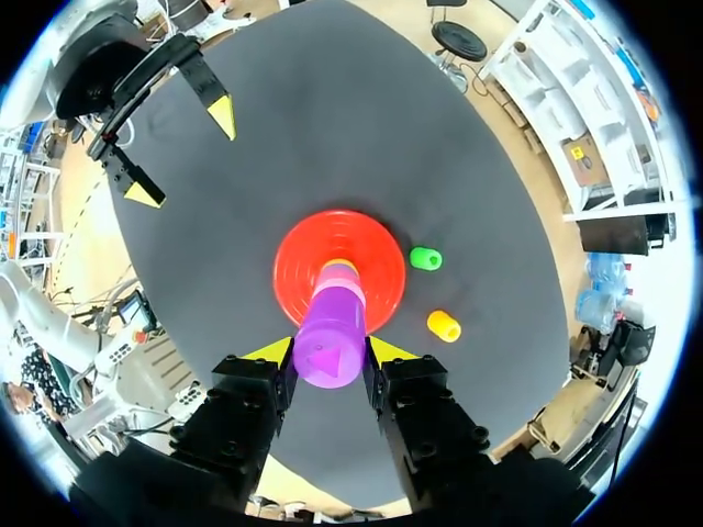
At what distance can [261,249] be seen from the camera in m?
0.307

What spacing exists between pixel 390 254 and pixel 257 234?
0.587 feet

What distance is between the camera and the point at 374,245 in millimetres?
281

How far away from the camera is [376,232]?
28.0 cm

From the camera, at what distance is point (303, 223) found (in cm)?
28.3

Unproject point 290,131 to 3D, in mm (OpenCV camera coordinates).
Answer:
(-69, -182, 298)

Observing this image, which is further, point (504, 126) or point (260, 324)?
point (504, 126)

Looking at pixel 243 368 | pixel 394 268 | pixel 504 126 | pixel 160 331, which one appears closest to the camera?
pixel 243 368

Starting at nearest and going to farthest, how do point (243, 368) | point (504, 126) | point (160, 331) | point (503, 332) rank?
point (243, 368) → point (503, 332) → point (160, 331) → point (504, 126)

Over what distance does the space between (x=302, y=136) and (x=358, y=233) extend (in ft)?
0.533

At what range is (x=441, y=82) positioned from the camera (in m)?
0.285

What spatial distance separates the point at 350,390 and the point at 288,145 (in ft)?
1.232

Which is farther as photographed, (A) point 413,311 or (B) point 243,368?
(A) point 413,311

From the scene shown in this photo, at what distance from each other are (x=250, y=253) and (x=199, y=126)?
0.245m

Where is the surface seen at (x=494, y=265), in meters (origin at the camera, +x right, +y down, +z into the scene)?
(0.242, 0.014, 0.300)

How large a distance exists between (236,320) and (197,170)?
243mm

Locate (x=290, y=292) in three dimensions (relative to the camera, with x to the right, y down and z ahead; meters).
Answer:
(-0.060, 0.046, 0.286)

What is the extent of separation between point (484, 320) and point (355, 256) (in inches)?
9.27

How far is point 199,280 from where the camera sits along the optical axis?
12.26 inches

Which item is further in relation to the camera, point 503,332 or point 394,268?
point 503,332

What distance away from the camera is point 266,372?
65 millimetres

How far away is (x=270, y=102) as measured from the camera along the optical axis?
29.5cm

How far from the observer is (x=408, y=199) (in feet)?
0.983
